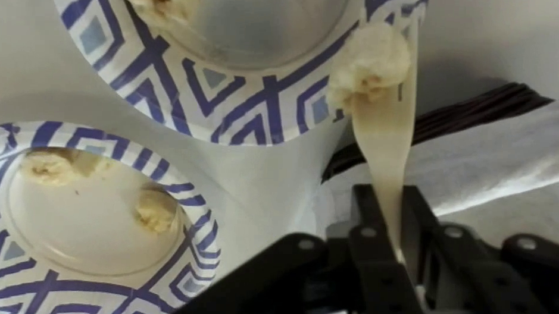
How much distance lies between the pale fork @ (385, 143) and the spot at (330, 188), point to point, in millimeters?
41 mm
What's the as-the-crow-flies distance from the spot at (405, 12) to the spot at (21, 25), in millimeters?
177 mm
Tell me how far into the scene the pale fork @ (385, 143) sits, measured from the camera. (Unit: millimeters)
168 mm
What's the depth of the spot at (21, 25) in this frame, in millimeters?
215 mm
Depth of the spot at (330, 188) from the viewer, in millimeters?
199 mm
